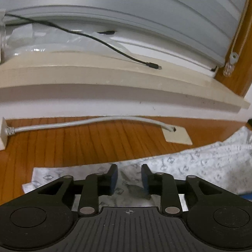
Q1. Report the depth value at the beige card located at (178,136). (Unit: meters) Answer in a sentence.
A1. The z-distance from the camera to the beige card located at (178,136) is 0.296 m.

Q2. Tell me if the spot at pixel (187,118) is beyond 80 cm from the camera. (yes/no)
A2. no

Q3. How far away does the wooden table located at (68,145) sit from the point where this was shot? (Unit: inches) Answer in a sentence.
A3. In camera coordinates, the wooden table located at (68,145) has a depth of 8.2 in.

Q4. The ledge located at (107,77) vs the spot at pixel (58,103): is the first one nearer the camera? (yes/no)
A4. yes

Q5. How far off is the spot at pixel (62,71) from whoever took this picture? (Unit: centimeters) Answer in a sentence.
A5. The spot at pixel (62,71) has a depth from the camera of 16.4 cm.

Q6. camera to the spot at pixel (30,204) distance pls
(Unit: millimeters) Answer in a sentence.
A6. Relative to the camera, the spot at pixel (30,204) sits at a depth of 54 mm.

